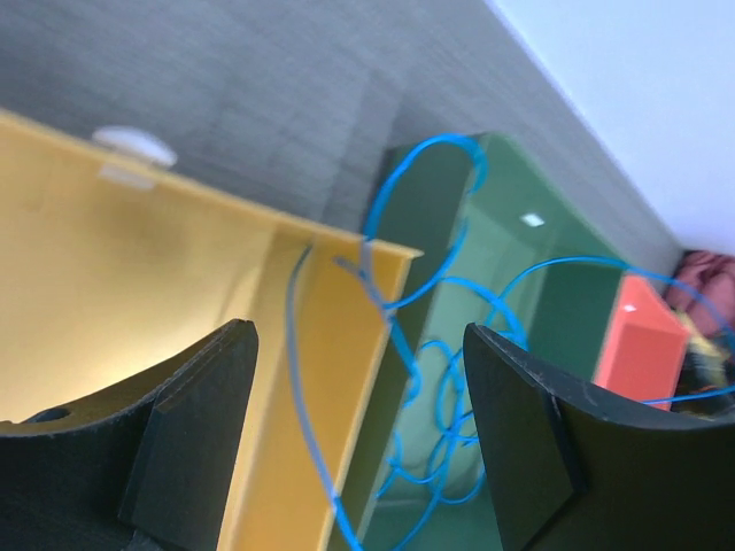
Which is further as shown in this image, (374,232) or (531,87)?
(531,87)

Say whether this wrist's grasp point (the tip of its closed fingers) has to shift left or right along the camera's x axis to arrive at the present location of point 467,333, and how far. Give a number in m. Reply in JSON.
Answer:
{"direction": "right", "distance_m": 0.035}

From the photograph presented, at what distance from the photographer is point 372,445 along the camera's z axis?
179mm

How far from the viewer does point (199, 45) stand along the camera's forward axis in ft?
0.54

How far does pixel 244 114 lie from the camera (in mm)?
181

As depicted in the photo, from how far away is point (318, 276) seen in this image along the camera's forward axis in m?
0.20

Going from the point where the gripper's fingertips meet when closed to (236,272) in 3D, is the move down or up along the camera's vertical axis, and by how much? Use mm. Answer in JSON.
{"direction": "up", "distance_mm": 20}

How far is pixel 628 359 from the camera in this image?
44.9 cm

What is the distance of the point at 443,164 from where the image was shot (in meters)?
0.20

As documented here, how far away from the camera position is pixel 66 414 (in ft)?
0.23

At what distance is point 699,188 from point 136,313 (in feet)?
1.54

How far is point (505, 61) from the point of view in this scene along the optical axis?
0.28 metres

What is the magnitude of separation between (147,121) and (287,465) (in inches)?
5.70

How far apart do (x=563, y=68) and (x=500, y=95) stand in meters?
0.06

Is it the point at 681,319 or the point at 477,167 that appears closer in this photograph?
the point at 477,167

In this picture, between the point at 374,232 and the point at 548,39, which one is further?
the point at 548,39

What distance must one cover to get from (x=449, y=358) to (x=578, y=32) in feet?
0.70

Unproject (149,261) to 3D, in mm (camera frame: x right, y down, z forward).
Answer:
(-80, -6, 164)

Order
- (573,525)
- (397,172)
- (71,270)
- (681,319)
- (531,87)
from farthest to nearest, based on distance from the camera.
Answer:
(681,319), (531,87), (397,172), (71,270), (573,525)

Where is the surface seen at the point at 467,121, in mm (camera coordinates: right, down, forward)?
(59, -93, 268)

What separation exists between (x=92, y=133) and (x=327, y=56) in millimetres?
104

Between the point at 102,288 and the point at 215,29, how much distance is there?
0.10 m

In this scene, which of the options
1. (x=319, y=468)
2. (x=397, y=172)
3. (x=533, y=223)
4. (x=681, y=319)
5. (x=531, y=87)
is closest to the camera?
(x=319, y=468)

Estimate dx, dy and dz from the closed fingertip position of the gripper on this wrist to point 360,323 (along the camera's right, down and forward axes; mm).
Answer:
(0, 0, 33)

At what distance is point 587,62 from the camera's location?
11.55 inches

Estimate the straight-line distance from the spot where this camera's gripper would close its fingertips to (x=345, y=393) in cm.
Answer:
3.9

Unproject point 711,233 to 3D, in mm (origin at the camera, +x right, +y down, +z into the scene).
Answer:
(385, -50, 500)
